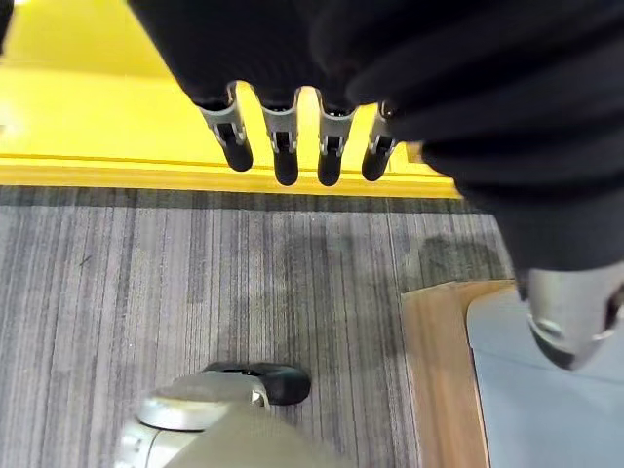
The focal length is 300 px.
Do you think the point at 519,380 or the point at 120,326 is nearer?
the point at 519,380

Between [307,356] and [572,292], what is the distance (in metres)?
0.51

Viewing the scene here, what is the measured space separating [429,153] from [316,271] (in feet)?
1.72

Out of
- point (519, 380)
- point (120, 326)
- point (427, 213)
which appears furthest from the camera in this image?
point (427, 213)

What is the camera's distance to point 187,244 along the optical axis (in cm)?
57.2

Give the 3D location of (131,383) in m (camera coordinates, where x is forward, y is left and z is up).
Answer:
(0.510, 0.313, -0.221)

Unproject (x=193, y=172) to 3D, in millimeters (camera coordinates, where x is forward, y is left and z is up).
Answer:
(393, 162, 102)

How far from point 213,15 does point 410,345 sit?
1.975ft

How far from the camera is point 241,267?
22.69 inches

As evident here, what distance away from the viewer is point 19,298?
0.51 metres

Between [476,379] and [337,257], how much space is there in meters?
0.30

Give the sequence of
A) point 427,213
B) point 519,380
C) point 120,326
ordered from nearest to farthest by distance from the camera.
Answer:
point 519,380
point 120,326
point 427,213

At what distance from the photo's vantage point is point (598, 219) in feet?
0.20

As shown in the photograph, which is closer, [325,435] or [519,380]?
[519,380]

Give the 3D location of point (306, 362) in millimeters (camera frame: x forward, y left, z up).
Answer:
(555, 22, -202)

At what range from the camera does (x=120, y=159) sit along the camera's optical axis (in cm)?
37.3

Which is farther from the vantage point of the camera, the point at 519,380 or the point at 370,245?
the point at 370,245

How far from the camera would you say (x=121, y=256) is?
1.807 ft

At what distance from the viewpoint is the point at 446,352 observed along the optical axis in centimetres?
51.2

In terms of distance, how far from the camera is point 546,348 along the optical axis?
0.424ft

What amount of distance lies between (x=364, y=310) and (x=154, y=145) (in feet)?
1.43

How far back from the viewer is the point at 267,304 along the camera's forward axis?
56.8cm

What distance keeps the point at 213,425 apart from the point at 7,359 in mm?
510
